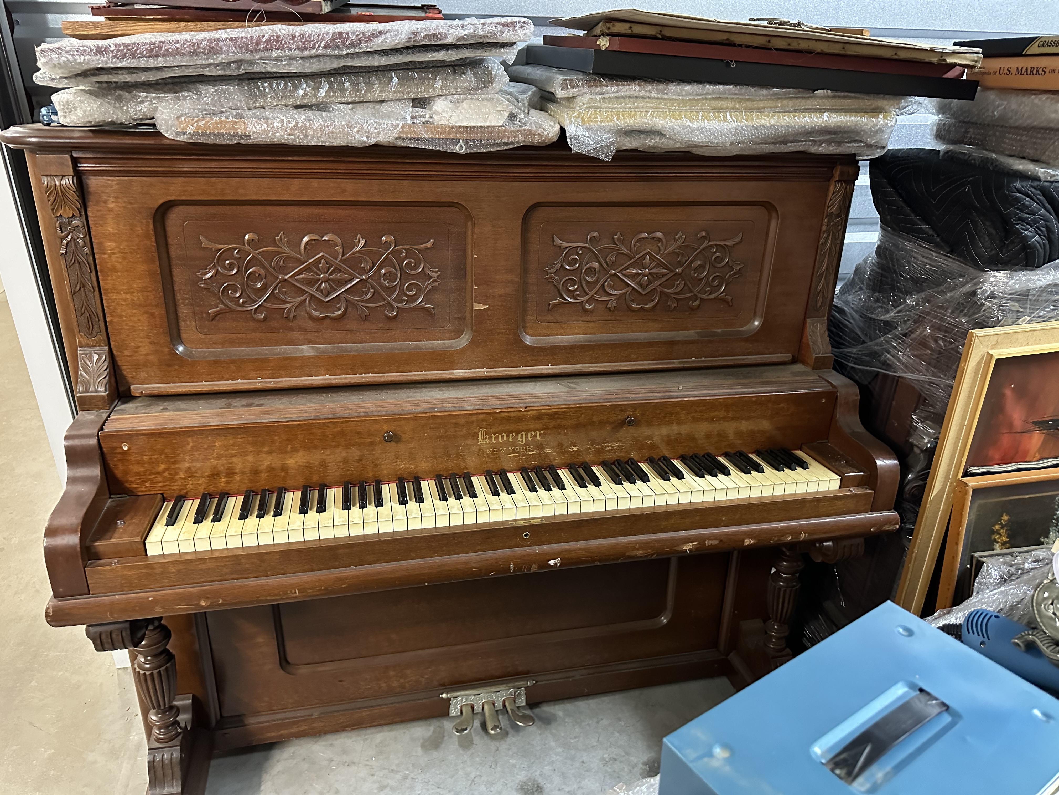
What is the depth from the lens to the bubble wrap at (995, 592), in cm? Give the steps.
Edges: (925, 619), (1050, 550)
Actual span parallel to the image plane ≈ 35.0 cm
Span in the image = √((1050 − 925)² + (619 − 550)²) = 143 px
Focal length ≈ 740 px
Distance from the camera = focal length × actual span ÷ span in the image = 740 × 35.0 ÷ 143 = 181.1 cm
